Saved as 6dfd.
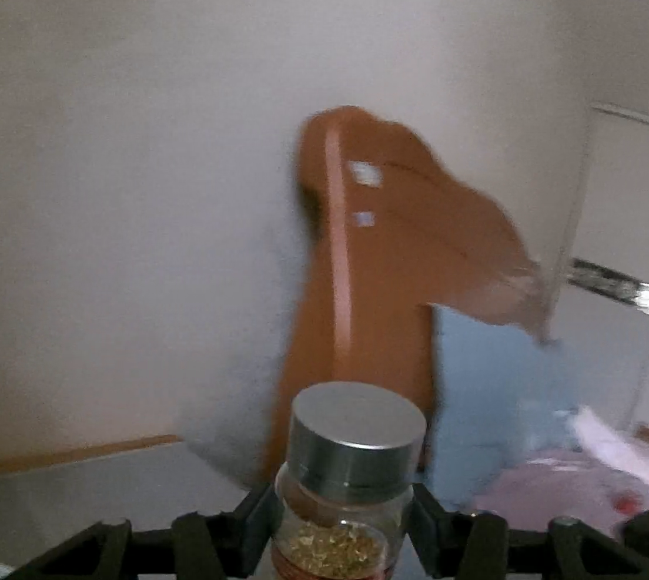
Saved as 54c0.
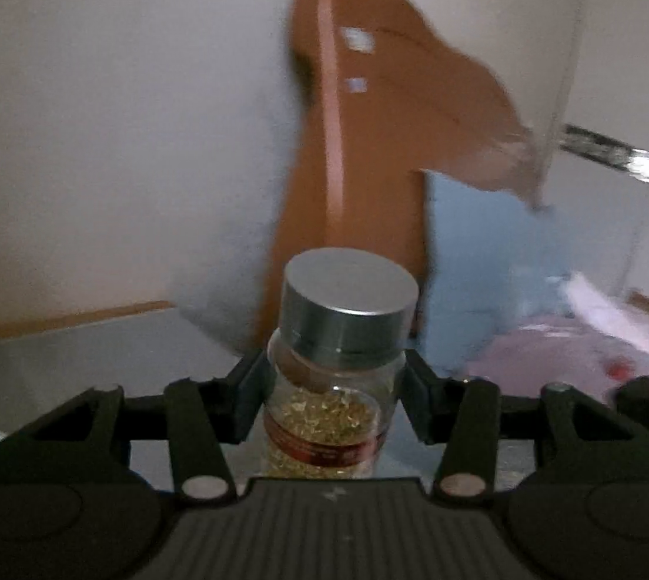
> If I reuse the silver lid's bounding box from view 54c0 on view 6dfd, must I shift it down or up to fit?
Down
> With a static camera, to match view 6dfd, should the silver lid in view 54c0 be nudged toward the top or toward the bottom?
Toward the bottom
